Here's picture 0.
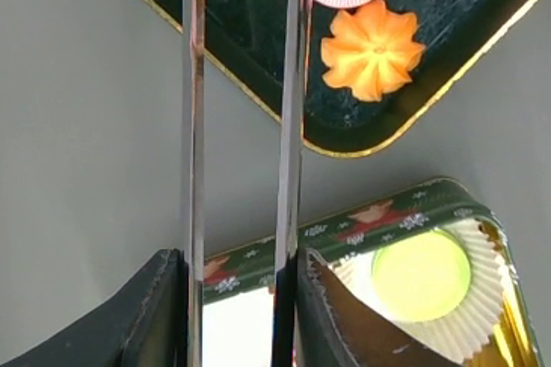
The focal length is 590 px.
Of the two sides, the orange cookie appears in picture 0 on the right.
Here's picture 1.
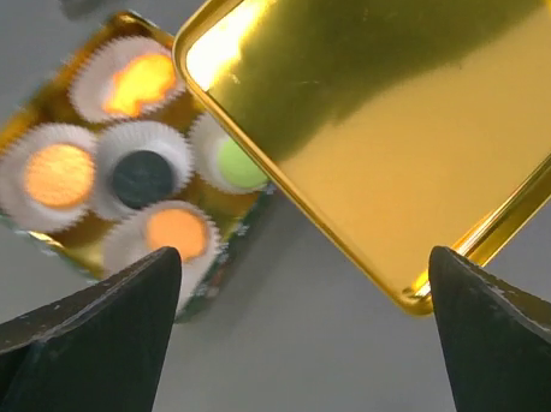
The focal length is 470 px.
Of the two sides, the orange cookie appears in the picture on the left.
